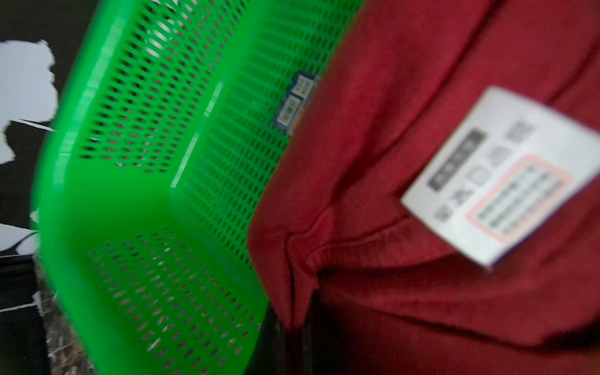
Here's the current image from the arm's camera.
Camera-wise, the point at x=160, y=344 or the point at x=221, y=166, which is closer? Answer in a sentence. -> Pretty sure it's the point at x=160, y=344.
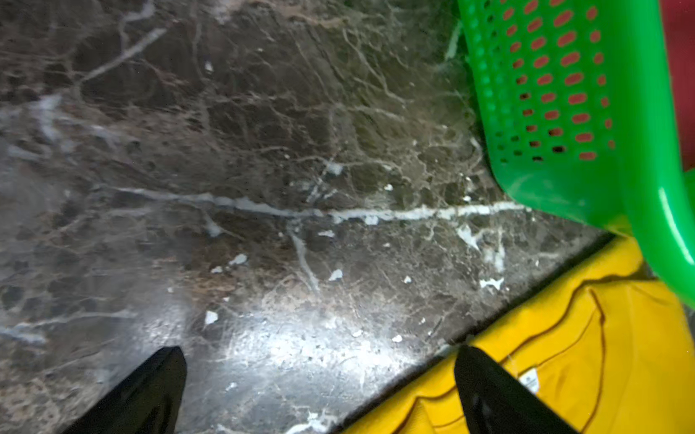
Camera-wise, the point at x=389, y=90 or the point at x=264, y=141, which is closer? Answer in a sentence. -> Pretty sure it's the point at x=264, y=141.
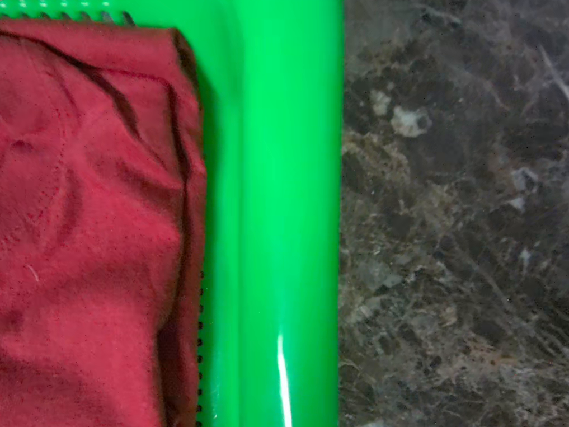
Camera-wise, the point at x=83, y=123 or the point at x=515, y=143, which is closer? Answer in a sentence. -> Pretty sure it's the point at x=83, y=123.
